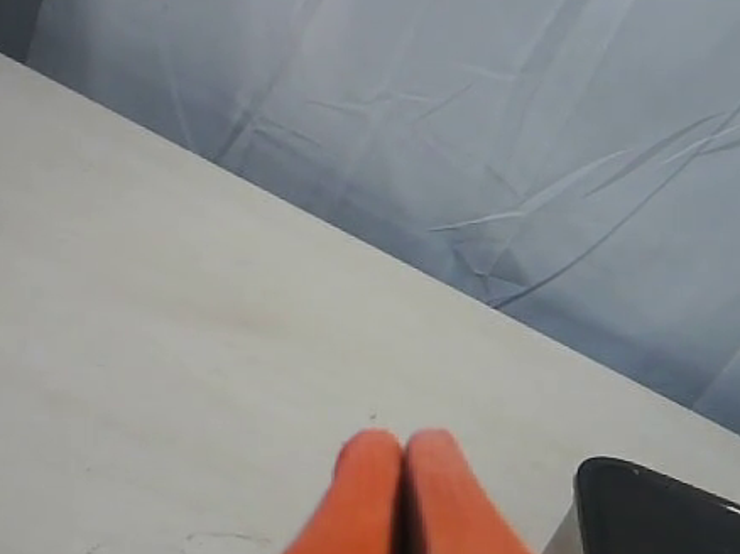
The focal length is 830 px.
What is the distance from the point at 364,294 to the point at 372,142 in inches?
6.61

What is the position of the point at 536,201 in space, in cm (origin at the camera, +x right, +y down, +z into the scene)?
(14.7, -6.6, 72.8)

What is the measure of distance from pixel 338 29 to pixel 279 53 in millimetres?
54

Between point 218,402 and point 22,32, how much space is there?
0.439 meters

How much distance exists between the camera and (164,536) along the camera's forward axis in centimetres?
34.9

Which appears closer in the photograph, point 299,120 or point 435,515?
point 435,515

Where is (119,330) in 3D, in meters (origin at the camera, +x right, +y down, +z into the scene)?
(-0.132, 0.028, 0.445)

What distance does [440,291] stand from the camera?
68.7cm

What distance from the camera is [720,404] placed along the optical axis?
79.5 cm

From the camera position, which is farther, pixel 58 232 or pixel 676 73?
pixel 676 73

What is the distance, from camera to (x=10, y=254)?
454mm

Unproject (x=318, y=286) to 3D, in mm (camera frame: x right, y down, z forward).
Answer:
(-37, 7, 593)

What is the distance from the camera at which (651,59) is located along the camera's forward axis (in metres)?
0.668

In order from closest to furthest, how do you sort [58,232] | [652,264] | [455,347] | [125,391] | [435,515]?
[435,515] < [125,391] < [58,232] < [455,347] < [652,264]

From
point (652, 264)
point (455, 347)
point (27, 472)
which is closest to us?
point (27, 472)

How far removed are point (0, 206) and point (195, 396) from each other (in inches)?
6.61

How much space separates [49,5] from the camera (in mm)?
699

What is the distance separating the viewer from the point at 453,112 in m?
0.703

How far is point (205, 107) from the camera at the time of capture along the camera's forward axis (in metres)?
0.721

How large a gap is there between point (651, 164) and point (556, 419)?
0.810ft

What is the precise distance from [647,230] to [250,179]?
13.97 inches

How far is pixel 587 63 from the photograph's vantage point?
675mm

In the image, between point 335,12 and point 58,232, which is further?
point 335,12
